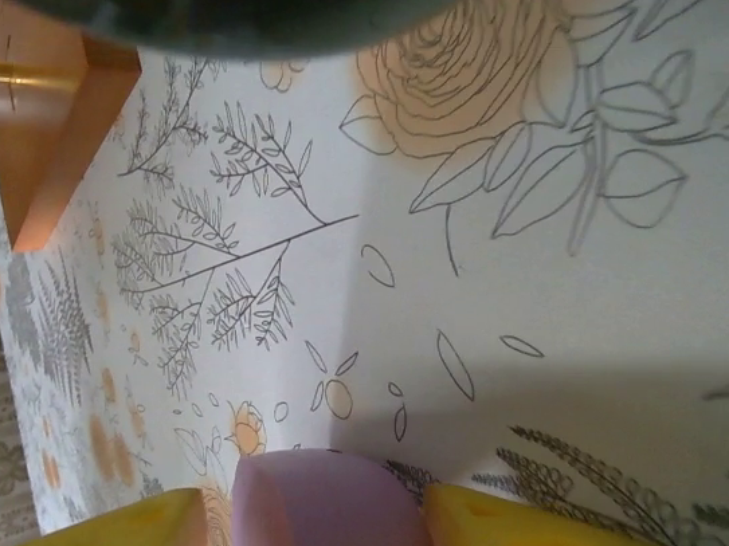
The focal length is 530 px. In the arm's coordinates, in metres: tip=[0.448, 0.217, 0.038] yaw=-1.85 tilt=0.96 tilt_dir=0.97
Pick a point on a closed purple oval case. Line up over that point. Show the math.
Closed purple oval case: at (325, 542)
Going straight down, the gripper lands at: (315, 513)
Gap right in the picture ~ 0.006 m
Gap up in the picture ~ -0.002 m
Picture right, in the arm's axes = (cos(yaw), sin(yaw)) = (cos(-1.85), sin(-1.85)) = (-0.276, -0.961)
Picture up, in the arm's axes = (-sin(yaw), cos(yaw)) = (0.961, -0.276)
Move = gap right * picture right + gap up * picture up = 0.006 * (-0.276, -0.961) + (-0.002) * (0.961, -0.276) = (-0.004, -0.005) m
Goal = tip + move = (0.448, 0.217) + (-0.004, -0.005) = (0.444, 0.212) m
Distance to move = sqrt((-0.004)**2 + (-0.005)**2) = 0.006 m
Lined up before the move (within 0.02 m)? 0.006 < 0.02, so yes
